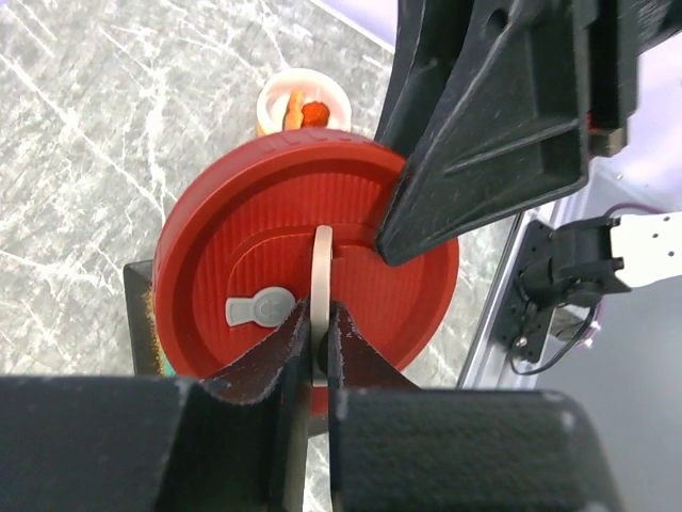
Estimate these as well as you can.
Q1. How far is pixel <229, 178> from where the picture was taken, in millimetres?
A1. 120 millimetres or so.

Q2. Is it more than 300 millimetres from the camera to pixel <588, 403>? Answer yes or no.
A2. Yes

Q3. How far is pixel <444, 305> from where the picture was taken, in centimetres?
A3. It's 17.2 centimetres away.

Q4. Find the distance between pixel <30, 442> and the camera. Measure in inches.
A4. 1.2 inches from the camera.

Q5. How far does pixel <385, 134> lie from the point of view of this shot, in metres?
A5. About 0.154 metres from the camera.

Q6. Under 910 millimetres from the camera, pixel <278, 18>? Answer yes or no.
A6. Yes

